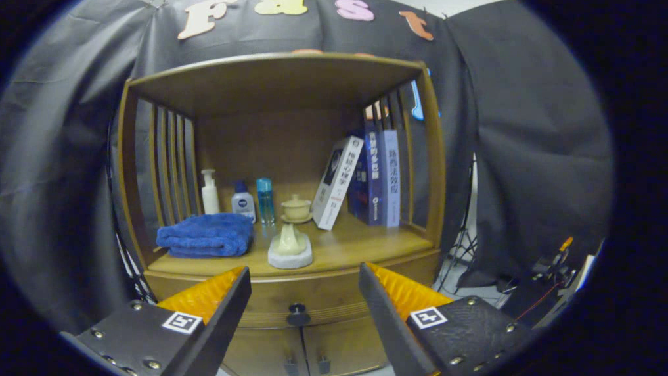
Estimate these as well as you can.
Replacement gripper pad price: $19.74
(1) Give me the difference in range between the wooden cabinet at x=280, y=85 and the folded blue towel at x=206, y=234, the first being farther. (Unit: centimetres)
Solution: 7.2 centimetres.
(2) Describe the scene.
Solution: A wooden cabinet stands in front of dark hanging fabric, with colourful letters above it. Its open shelf holds a blue towel, some bottles, a lidded cup, a pale object on a whitish base and several books. Two gripper jaws with orange inserts and square markers reach in from the bottom.
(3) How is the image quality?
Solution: Slightly soft, with fisheye distortion and dark corners
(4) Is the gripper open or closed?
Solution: The gripper is open, with a wide gap between its jaws.
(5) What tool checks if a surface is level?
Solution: A spirit level
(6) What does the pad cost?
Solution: $19.74
